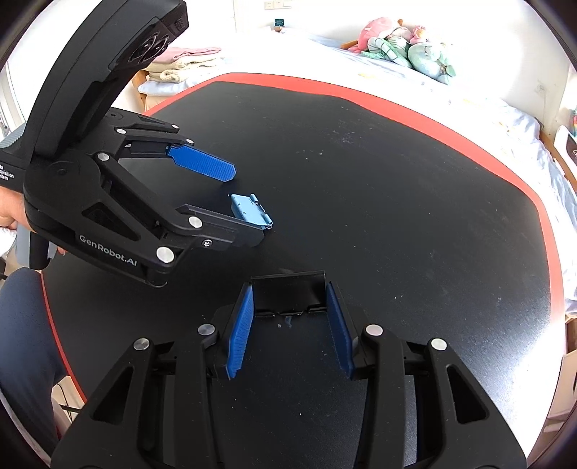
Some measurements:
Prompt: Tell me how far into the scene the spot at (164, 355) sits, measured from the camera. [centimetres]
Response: 6.6

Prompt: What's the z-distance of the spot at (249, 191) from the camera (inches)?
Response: 7.0

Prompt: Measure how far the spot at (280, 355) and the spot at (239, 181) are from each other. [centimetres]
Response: 14.0

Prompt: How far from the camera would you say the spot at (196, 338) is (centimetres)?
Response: 7.0

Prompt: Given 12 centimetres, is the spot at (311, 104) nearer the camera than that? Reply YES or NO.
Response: NO

